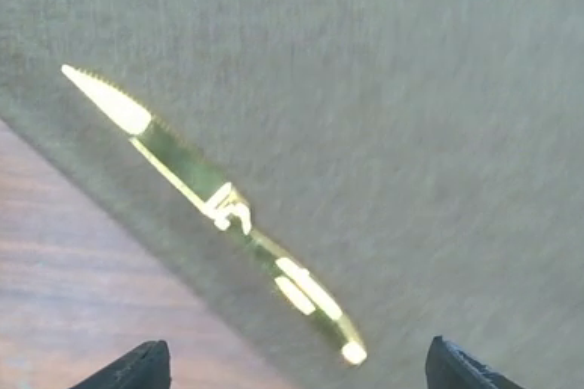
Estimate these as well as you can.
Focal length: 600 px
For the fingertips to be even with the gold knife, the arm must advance 6.3 inches.
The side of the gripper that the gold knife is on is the left.
